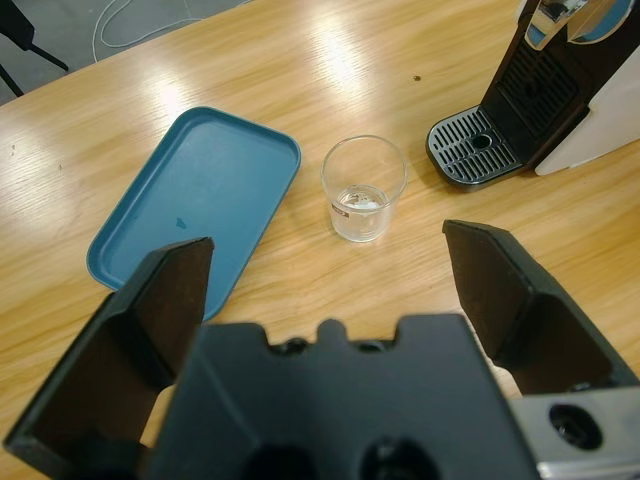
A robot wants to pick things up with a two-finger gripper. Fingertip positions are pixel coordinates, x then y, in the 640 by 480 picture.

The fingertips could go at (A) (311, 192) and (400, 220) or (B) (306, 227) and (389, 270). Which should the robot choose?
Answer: A

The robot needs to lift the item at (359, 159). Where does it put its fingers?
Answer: [[314, 183], [413, 188]]

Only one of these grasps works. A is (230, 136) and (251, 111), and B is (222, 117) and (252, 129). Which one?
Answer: A

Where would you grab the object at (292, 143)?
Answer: [[146, 156], [166, 169]]

